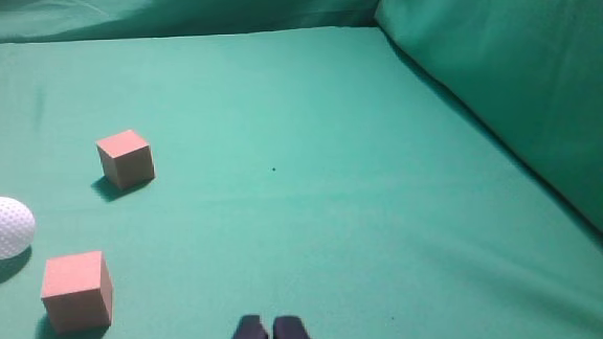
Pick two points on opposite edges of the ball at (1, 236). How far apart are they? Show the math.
True size ≈ 3.9 cm
Opposite edges: (1, 197), (1, 260)
Size in pixels = 260 − 197 = 63 px
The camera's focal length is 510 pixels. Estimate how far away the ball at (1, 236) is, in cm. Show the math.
Depth = focal length × true size ÷ size in pixels = 510 × 3.9 ÷ 63 = 31.6 cm
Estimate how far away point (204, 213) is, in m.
0.365
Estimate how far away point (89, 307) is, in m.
0.276
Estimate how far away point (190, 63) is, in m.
0.584
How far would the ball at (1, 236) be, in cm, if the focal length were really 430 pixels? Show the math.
Depth = focal length × true size ÷ size in pixels = 430 × 3.9 ÷ 63 = 26.6 cm
